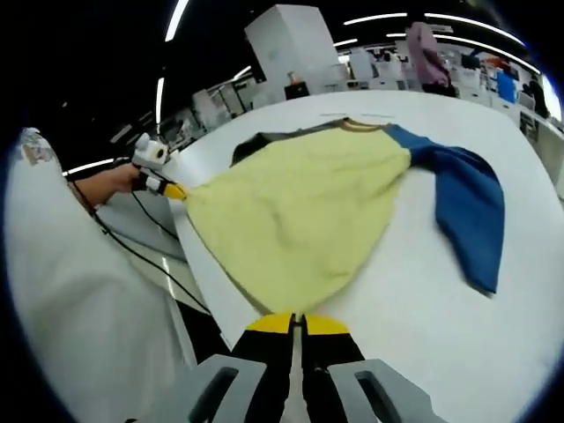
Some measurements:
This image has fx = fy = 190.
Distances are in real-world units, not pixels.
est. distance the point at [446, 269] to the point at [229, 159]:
56 cm
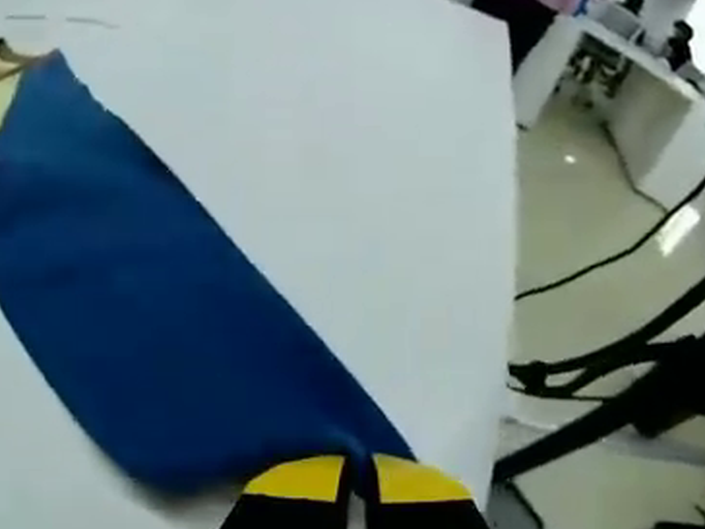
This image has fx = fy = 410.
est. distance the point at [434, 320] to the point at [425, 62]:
33 cm
